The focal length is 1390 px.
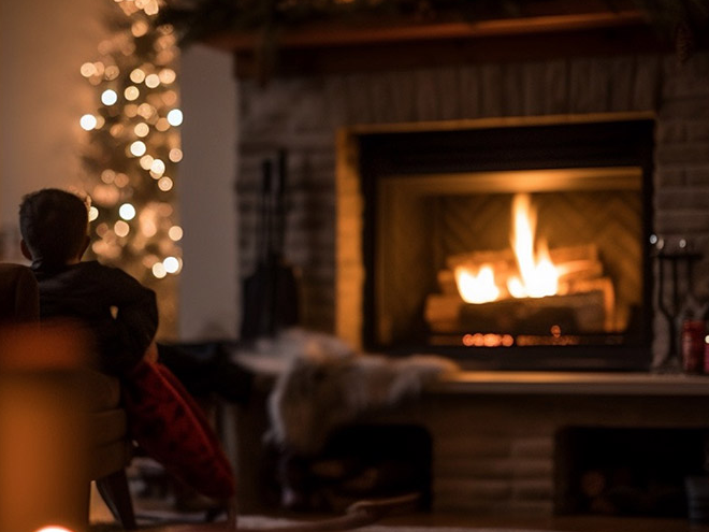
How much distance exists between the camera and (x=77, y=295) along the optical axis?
10.0 ft

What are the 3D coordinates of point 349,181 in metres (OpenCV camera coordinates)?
(-0.02, -0.27, 4.50)

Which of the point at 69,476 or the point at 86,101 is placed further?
the point at 86,101

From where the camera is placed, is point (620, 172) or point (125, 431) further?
point (620, 172)

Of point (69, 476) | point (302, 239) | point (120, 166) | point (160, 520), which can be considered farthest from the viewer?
point (120, 166)

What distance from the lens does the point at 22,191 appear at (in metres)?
7.57

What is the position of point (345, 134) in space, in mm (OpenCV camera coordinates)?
(-29, -422, 4491)

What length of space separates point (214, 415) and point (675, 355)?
136 centimetres

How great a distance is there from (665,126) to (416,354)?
3.40 feet

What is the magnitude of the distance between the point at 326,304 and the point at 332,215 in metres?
0.28

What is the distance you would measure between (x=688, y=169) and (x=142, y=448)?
1.80 m

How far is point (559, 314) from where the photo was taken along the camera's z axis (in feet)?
14.4

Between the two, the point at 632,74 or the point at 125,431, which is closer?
the point at 125,431

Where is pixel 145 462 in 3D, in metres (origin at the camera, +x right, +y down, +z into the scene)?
(-0.66, 0.62, 4.38)

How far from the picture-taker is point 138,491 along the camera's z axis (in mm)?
4416

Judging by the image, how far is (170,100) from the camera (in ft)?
23.6

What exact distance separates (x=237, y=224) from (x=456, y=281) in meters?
0.73

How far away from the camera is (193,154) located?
4.68 m

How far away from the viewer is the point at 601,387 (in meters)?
3.84

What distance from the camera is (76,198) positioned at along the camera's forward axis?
3092 mm

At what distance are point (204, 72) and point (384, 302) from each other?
985 mm

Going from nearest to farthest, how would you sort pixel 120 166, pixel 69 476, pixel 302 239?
pixel 69 476
pixel 302 239
pixel 120 166

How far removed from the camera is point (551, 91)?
13.9 feet
